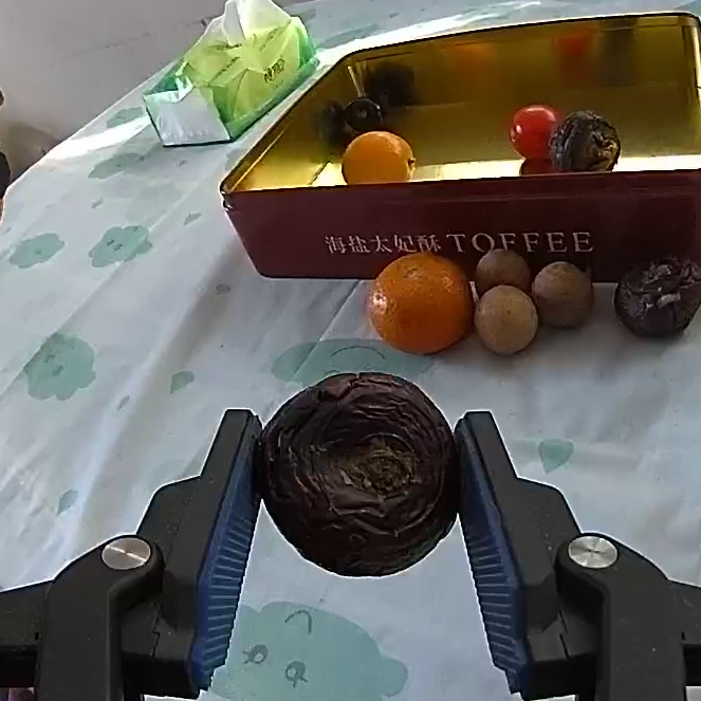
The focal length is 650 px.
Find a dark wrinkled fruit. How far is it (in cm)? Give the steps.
Position in the image: (357, 477)
Edge pixels: (279, 529), (444, 419)
Apparent size = sqrt((444 - 279)**2 + (529 - 419)**2) = 198 px
Actual size ~ 3.5 cm
Depth = focal length * actual size / apparent size = 650 * 3.5 / 198 = 11.5 cm
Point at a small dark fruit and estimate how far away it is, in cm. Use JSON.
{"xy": [586, 143], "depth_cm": 28.5}
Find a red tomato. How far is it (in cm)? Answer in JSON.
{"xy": [533, 124], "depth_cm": 32.4}
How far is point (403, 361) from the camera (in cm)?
25.7
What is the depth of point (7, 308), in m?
0.415
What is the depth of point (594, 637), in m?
0.065
